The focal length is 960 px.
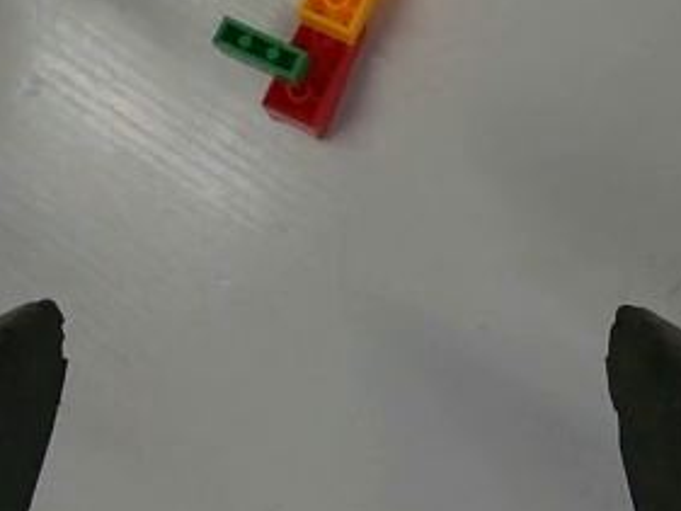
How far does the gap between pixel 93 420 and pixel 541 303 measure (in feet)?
0.48

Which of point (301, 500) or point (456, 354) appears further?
point (301, 500)

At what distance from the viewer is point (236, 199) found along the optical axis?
278mm

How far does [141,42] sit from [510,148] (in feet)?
0.36

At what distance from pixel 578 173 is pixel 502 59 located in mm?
36

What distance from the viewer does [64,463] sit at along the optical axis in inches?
12.31

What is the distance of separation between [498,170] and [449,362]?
0.187ft

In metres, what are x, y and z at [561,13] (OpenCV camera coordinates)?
(0.058, -0.063, 0.245)

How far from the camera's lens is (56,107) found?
285 mm

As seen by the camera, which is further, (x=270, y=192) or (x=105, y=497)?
(x=105, y=497)

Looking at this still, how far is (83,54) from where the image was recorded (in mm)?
279

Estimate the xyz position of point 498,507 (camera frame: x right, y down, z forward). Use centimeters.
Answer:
(4.6, 7.3, 28.0)

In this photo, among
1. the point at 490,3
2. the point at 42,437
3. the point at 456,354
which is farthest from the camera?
the point at 456,354

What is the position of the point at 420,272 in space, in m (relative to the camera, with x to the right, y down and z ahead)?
(0.023, 0.005, 0.270)

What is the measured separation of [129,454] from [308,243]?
0.09 metres

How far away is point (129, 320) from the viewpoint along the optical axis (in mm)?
295

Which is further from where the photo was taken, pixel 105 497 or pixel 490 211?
pixel 105 497

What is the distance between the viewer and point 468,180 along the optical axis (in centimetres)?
26.1

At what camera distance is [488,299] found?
0.875 ft

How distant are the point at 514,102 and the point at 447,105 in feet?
0.06

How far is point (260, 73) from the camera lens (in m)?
0.27

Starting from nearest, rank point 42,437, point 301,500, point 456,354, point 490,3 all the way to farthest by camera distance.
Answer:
point 42,437
point 490,3
point 456,354
point 301,500

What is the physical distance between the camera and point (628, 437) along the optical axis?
139 mm
